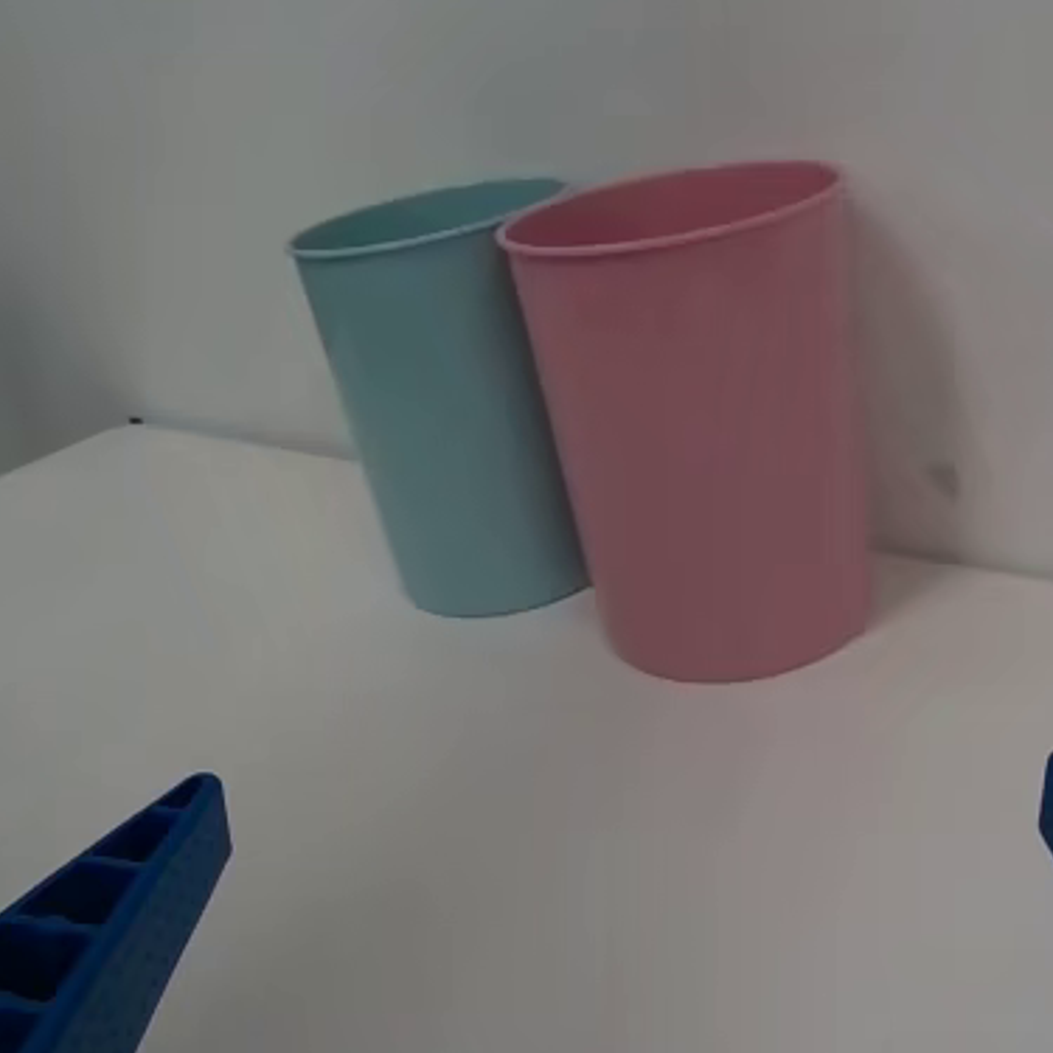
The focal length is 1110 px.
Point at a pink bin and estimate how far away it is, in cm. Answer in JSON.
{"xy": [697, 377], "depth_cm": 47.6}
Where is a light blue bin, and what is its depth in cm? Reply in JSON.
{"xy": [422, 335], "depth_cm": 56.9}
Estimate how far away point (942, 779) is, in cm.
45.3
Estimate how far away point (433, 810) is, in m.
0.50
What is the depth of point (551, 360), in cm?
51.3
